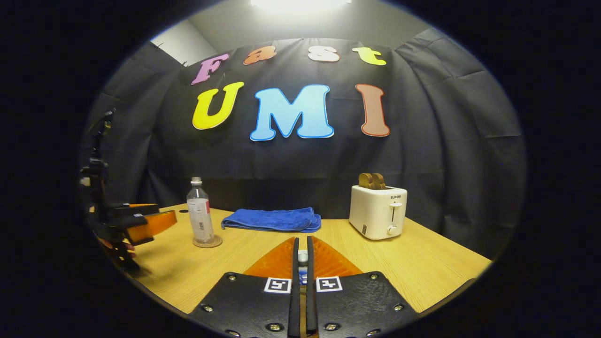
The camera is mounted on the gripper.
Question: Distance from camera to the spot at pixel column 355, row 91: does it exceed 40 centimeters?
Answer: Yes.

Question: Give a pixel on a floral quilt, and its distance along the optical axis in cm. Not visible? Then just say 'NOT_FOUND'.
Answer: NOT_FOUND

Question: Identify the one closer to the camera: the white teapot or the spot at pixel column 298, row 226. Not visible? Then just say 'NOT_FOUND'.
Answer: NOT_FOUND

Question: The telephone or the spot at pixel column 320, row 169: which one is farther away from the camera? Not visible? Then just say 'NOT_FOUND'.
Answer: NOT_FOUND

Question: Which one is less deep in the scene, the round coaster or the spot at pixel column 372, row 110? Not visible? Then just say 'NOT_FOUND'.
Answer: The round coaster.

